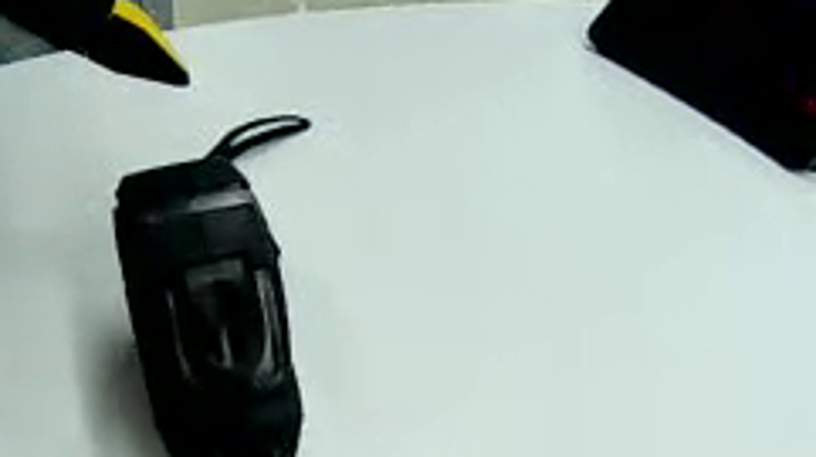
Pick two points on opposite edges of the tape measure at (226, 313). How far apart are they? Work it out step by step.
True span ≈ 4.5 cm
Opposite edges: (131, 311), (287, 315)
Span in the image = √((287 − 131)² + (315 − 311)²) = 156 px
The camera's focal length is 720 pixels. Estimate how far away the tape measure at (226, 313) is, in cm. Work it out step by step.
Depth = focal length × true span / span in the image = 720 × 4.5 / 156 = 20.8 cm
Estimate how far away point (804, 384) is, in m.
0.27
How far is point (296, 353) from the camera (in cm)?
27.8
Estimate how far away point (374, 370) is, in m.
0.27
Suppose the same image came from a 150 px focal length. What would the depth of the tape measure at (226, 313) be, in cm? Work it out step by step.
Depth = focal length × true span / span in the image = 150 × 4.5 / 156 = 4.3 cm
